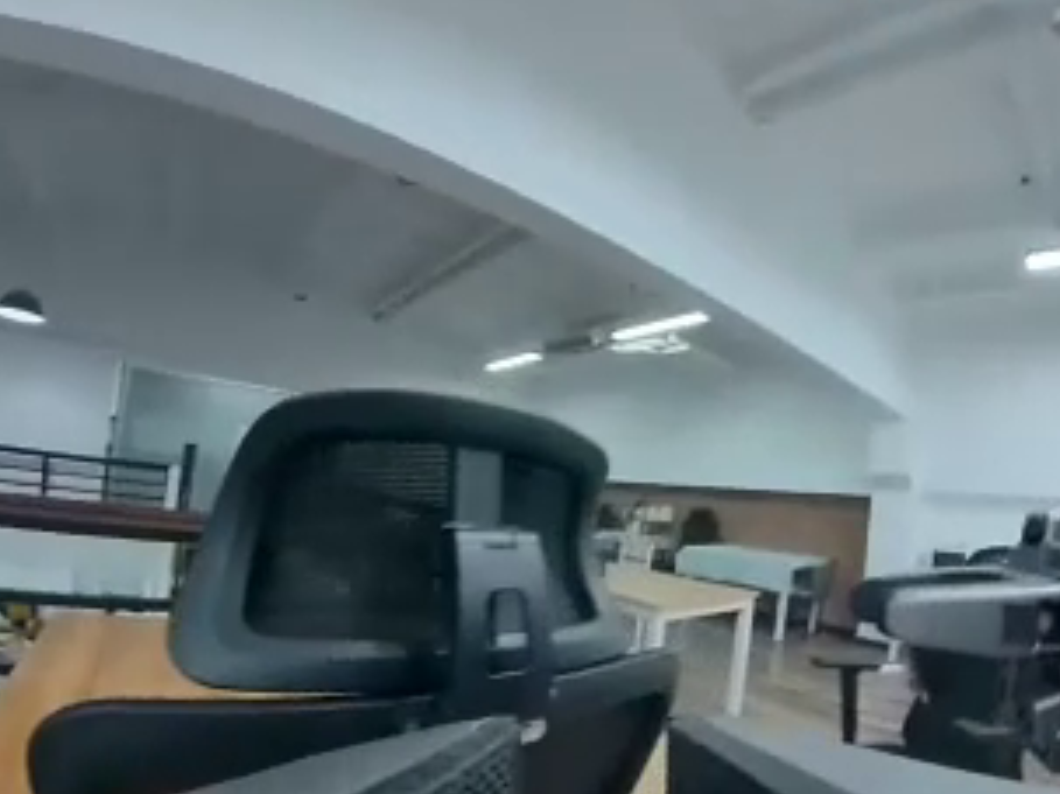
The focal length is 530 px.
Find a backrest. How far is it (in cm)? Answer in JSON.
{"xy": [313, 585], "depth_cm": 30.7}
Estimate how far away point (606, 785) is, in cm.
46.3
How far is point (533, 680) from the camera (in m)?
0.310
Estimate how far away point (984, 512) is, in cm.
384.1
